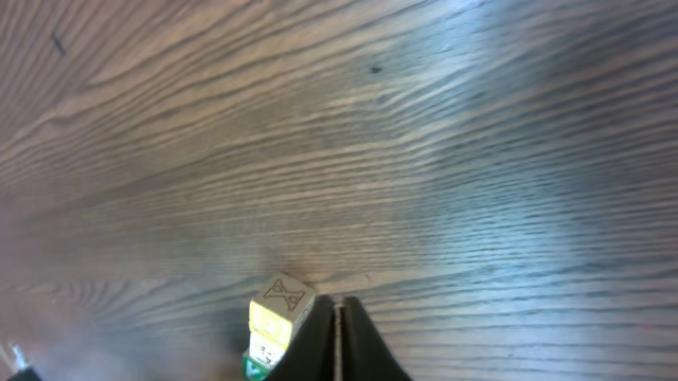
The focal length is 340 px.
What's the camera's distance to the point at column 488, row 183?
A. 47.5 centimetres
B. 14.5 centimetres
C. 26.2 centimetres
B. 14.5 centimetres
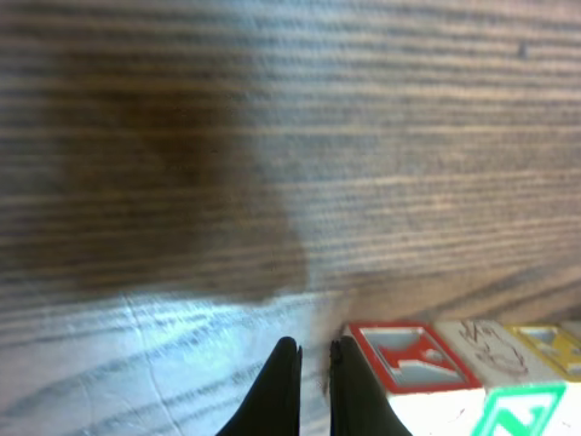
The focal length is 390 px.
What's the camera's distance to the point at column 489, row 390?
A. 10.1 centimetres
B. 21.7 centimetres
A. 10.1 centimetres
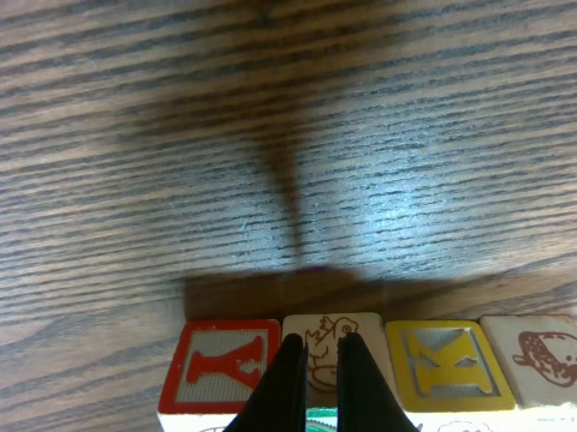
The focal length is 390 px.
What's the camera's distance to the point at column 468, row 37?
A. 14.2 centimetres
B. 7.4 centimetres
B. 7.4 centimetres
